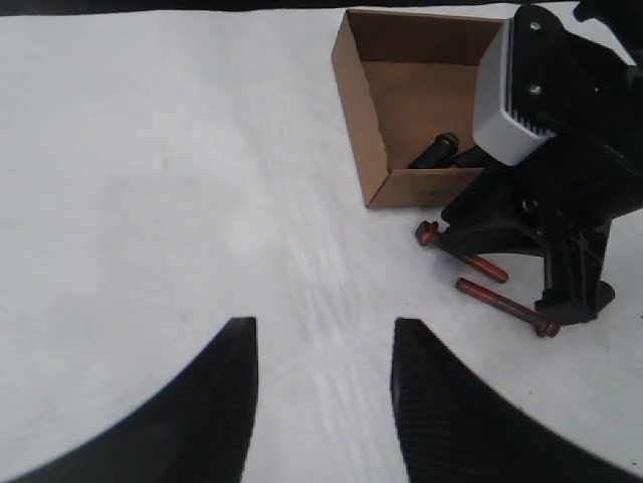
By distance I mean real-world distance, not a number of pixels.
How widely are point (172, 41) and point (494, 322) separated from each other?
323mm

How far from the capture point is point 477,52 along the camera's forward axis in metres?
0.45

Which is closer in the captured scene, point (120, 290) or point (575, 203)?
point (575, 203)

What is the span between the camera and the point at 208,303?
0.31 metres

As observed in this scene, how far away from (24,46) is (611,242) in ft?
1.56

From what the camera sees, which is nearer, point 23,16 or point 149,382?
point 149,382

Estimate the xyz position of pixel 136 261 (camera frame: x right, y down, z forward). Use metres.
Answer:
(-0.117, 0.026, 0.313)

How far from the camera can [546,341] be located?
357 mm

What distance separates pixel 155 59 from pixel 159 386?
240mm

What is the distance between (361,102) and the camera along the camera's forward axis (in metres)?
0.37

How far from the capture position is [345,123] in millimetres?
399

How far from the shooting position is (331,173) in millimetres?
375

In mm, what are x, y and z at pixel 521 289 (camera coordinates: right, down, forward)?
(148, 51, 371)

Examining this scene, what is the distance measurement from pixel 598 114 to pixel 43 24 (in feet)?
1.23

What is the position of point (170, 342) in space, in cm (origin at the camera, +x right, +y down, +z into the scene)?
(-9.1, 7.3, 29.7)

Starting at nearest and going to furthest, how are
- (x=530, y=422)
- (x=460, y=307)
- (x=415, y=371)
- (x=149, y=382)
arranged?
(x=530, y=422)
(x=415, y=371)
(x=149, y=382)
(x=460, y=307)

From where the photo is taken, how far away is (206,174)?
0.35 metres

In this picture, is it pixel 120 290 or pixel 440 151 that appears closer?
pixel 120 290

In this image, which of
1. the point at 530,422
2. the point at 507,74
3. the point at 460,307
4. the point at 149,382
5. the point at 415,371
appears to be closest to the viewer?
the point at 530,422

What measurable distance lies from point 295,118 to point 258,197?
7.8cm

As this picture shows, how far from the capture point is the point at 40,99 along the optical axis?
345 mm

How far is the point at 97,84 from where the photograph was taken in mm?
361

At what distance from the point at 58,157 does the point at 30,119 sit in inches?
1.39
